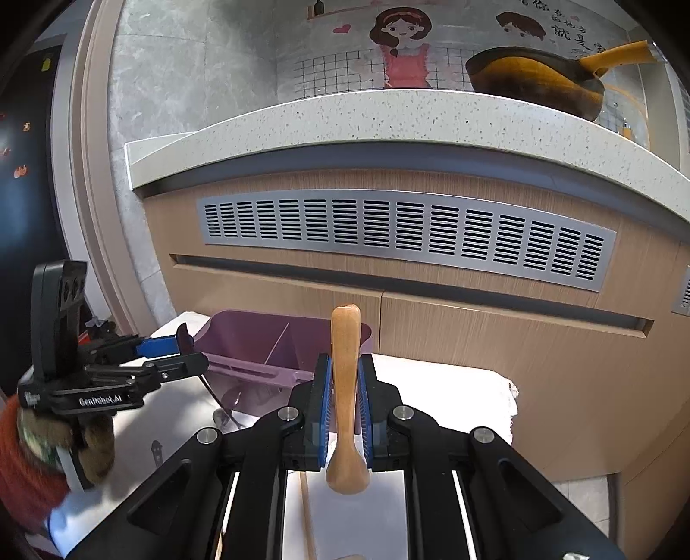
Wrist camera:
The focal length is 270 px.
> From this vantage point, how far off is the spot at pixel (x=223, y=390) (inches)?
10.6
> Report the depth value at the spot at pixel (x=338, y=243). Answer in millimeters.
320
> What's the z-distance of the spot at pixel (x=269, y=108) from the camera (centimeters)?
23.8
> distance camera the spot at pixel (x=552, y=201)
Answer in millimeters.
201
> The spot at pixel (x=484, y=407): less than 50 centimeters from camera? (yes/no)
Yes.
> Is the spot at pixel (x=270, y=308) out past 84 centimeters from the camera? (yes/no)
No.
